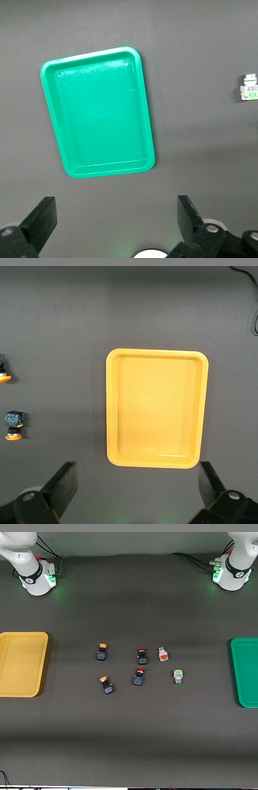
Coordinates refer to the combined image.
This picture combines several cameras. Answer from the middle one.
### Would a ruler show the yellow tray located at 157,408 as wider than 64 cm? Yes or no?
no

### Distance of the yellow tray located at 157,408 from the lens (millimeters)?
around 588 mm

